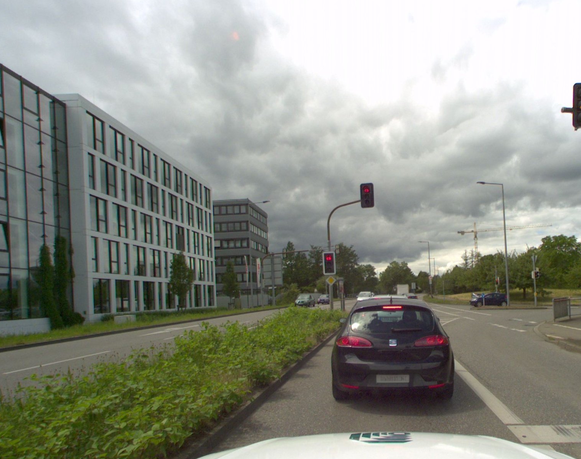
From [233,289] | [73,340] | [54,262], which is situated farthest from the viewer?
[233,289]

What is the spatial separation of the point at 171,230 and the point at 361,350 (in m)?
46.6

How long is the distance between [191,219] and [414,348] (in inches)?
2044

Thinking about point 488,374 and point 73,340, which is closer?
point 488,374

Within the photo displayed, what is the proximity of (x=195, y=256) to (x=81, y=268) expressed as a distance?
1905cm

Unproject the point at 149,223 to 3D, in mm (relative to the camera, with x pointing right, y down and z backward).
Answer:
(-14443, -264, -45280)

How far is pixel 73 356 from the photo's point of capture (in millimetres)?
11322

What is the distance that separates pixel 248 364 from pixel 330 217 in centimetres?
1364

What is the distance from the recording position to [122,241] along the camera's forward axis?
39.9 m

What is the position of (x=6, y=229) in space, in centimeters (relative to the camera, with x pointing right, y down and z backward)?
(-1863, 44, -3085)

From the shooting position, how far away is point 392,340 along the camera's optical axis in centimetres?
453

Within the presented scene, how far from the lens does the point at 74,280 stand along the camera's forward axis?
35.1m

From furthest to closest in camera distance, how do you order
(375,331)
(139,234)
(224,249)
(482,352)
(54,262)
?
(224,249) > (139,234) > (54,262) > (482,352) > (375,331)

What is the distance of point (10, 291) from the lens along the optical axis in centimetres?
2992

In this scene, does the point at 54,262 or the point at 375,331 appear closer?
the point at 375,331

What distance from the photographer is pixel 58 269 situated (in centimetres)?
3406

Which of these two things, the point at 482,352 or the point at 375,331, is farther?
the point at 482,352

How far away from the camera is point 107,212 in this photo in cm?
3866

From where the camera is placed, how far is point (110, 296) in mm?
37301

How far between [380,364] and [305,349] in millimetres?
4210

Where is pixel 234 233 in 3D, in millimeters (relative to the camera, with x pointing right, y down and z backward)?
(-9958, 1183, -78390)

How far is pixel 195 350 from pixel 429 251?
6117 centimetres

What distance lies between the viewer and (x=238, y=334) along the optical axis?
9647 millimetres
